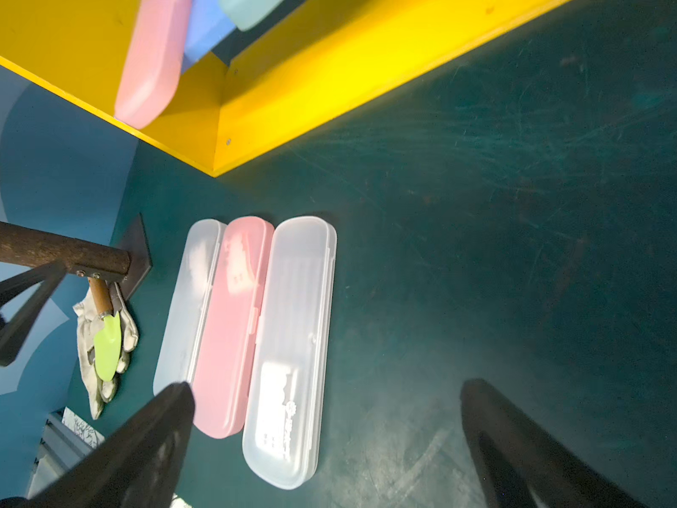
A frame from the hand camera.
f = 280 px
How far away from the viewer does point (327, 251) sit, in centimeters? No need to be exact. Close to 27 cm.
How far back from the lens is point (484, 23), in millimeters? About 253 mm.
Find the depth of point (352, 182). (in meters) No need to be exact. It's roughly 0.30 m from the lens.
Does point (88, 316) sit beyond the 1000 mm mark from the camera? nope
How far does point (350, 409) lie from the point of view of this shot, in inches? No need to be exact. It's about 10 in away.
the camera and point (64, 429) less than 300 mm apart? nope
